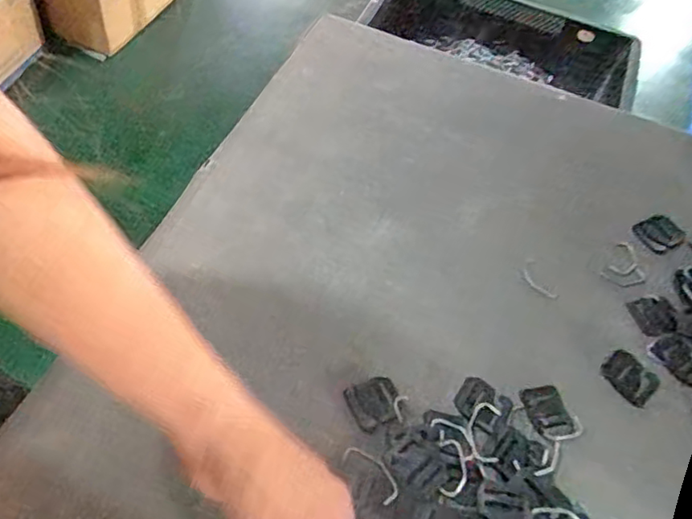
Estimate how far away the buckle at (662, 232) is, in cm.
51.8
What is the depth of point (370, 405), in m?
0.418
